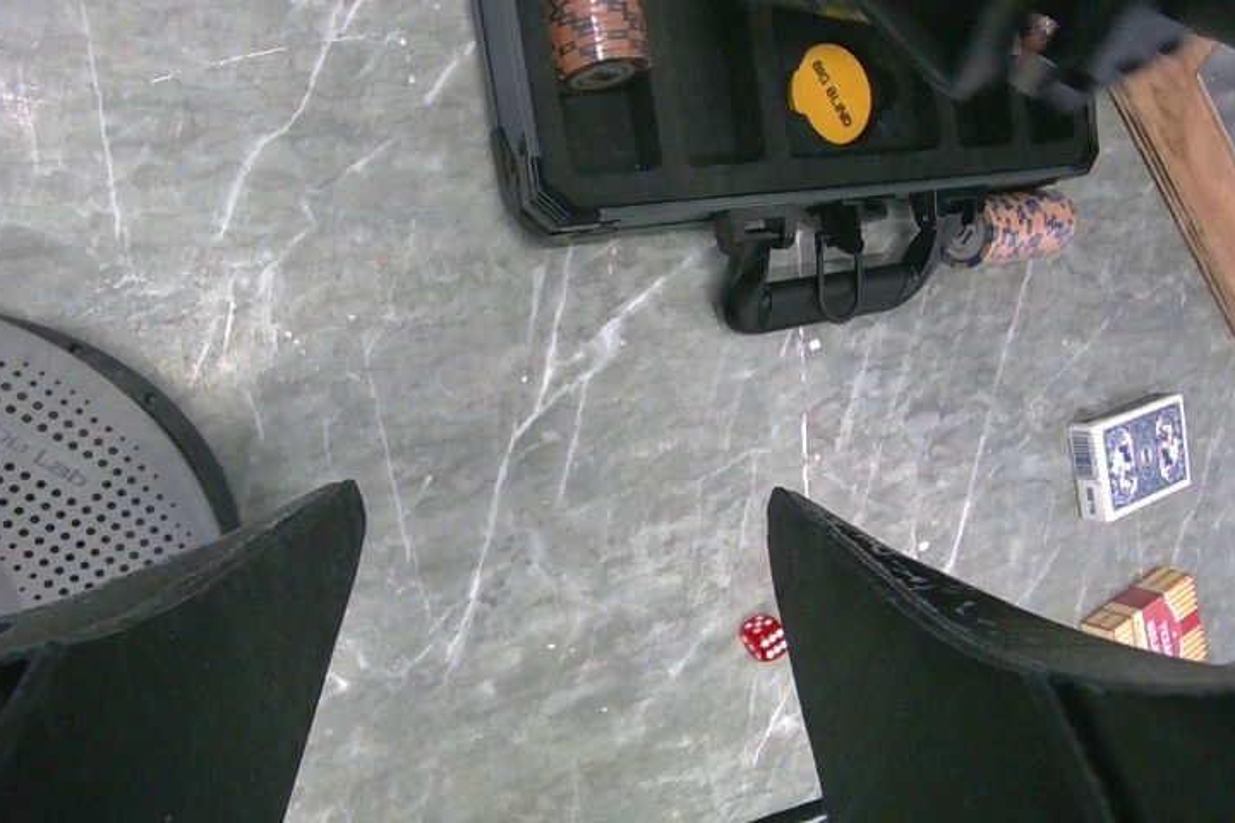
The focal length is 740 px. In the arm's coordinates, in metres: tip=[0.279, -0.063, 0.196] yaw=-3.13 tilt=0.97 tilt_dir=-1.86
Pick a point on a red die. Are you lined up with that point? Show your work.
Red die: at (762, 635)
Spot straight below the gripper: (408, 463)
Offset right in the image ≈ 0.183 m
Offset up in the image ≈ -0.092 m
Image right, in the arm's axes = (cos(yaw), sin(yaw)) = (cos(-3.13), sin(-3.13)) = (-1.000, -0.012)
Image up, in the arm's axes = (-sin(yaw), cos(yaw)) = (0.012, -1.000)
Move = offset right × image right + offset up × image up = 0.183 × (-1.000, -0.012) + (-0.092) × (0.012, -1.000) = (-0.184, 0.090) m
New position = tip + move = (0.279, -0.063) + (-0.184, 0.090) = (0.095, 0.027) m
Distance to move = √((-0.184)² + 0.090²) = 0.205 m
Lined up (within 0.02 m)? 0.205 ≥ 0.02, so no
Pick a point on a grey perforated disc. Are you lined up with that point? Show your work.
Grey perforated disc: at (35, 492)
Spot straight below the gripper: (408, 463)
Offset right in the image ≈ -0.118 m
Offset up in the image ≈ -0.005 m
Image right, in the arm's axes = (cos(yaw), sin(yaw)) = (cos(-3.13), sin(-3.13)) = (-1.000, -0.012)
Image up, in the arm's axes = (-sin(yaw), cos(yaw)) = (0.012, -1.000)
Move = offset right × image right + offset up × image up = -0.118 × (-1.000, -0.012) + (-0.005) × (0.012, -1.000) = (0.118, 0.006) m
New position = tip + move = (0.279, -0.063) + (0.118, 0.006) = (0.397, -0.057) m
Distance to move = √(0.118² + 0.006²) = 0.118 m
Lined up (within 0.02 m)? 0.118 ≥ 0.02, so no
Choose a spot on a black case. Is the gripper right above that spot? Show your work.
Black case: at (686, 146)
Spot straight below the gripper: (408, 463)
Offset right in the image ≈ 0.113 m
Offset up in the image ≈ 0.141 m
Image right, in the arm's axes = (cos(yaw), sin(yaw)) = (cos(-3.13), sin(-3.13)) = (-1.000, -0.012)
Image up, in the arm's axes = (-sin(yaw), cos(yaw)) = (0.012, -1.000)
Move = offset right × image right + offset up × image up = 0.113 × (-1.000, -0.012) + 0.141 × (0.012, -1.000) = (-0.111, -0.142) m
New position = tip + move = (0.279, -0.063) + (-0.111, -0.142) = (0.168, -0.205) m
Distance to move = √((-0.111)² + (-0.142)²) = 0.180 m
Lined up (within 0.02 m)? 0.180 ≥ 0.02, so no
